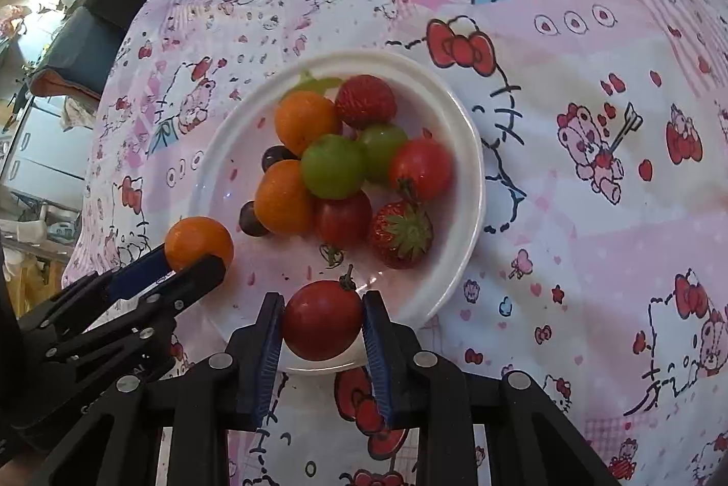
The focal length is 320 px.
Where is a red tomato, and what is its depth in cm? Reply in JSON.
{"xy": [322, 319], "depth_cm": 11.0}
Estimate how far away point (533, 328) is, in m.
0.108
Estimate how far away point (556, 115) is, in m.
0.119
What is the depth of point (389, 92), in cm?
15.5
